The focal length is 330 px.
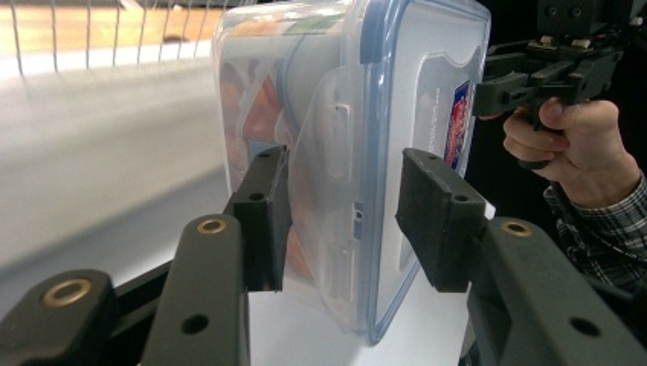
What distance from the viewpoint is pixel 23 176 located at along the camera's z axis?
0.746ft

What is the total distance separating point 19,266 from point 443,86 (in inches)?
10.84

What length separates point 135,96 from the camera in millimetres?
322

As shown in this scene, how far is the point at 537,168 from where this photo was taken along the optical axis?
0.325m

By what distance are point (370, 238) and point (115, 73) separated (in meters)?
0.324

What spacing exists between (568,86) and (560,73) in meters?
0.017

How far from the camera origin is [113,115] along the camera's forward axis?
296mm

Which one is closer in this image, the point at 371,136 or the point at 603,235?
the point at 371,136

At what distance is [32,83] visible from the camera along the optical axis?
27.5cm

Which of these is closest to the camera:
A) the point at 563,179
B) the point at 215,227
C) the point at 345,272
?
the point at 215,227

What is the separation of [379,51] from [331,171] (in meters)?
0.048

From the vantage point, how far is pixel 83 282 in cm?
6.1

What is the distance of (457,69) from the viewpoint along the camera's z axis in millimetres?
202

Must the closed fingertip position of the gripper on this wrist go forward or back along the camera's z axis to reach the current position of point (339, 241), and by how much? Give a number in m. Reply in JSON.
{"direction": "forward", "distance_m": 0.032}

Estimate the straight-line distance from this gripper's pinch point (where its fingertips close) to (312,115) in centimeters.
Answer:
3.6

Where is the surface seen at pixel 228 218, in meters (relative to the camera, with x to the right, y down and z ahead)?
(-0.023, 0.009, 0.080)

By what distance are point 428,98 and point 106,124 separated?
269 millimetres

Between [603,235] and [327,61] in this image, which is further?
[603,235]

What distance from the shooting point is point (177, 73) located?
37.4cm

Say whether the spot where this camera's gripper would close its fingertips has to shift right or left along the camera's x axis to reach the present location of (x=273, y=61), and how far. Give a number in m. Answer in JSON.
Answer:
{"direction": "left", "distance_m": 0.030}

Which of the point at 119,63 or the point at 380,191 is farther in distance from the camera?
the point at 119,63

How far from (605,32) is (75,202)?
427 millimetres

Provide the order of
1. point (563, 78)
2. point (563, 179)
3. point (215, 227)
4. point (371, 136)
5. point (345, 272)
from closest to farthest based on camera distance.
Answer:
point (215, 227), point (371, 136), point (345, 272), point (563, 78), point (563, 179)

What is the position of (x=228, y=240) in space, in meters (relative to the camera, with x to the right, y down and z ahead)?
(-0.021, 0.012, 0.072)

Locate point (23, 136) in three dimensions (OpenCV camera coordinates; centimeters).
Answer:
(-22.3, -3.5, 24.4)

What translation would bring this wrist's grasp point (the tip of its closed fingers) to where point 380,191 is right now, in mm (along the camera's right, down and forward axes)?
(12, 1, 16)

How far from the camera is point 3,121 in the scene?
24.4 cm
